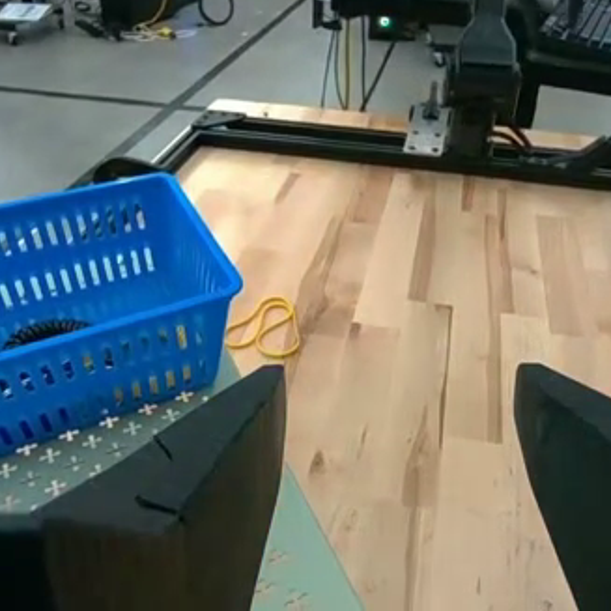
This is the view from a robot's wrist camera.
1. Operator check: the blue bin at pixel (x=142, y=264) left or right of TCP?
left
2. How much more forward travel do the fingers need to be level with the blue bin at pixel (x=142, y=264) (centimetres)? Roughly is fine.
20 cm
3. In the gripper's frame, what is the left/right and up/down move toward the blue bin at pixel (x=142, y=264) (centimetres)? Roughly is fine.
12 cm left, 4 cm down
